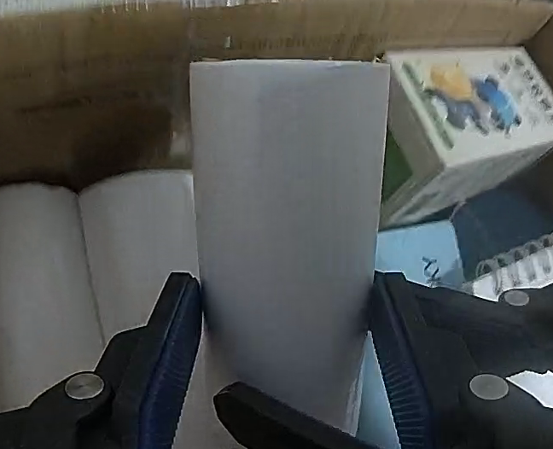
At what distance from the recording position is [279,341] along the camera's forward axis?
4.46 inches

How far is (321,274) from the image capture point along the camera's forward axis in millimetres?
110

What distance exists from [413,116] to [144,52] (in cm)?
9.3

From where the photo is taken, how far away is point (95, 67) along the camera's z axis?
0.133 metres

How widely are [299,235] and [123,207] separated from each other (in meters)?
0.100

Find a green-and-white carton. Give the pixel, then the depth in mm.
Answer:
[475,124], 179 mm

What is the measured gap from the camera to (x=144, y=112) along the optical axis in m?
0.162

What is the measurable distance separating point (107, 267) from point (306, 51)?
10.3 centimetres

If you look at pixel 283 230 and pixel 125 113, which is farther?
pixel 125 113

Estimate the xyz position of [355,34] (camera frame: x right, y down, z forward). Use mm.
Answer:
(26, -63, 165)

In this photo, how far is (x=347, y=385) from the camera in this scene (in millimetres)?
123

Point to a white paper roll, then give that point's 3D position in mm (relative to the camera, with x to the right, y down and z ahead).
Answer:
(288, 201), at (2, -5, 104)

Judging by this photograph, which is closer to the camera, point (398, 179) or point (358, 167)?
point (358, 167)

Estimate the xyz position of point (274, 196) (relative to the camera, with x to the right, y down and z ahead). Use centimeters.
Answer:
(0.0, -0.5, 10.4)

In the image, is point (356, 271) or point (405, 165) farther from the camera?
point (405, 165)

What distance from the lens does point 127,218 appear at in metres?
0.185

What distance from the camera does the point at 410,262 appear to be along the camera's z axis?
0.624 ft

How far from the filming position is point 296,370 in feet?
0.379

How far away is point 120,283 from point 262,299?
0.287ft
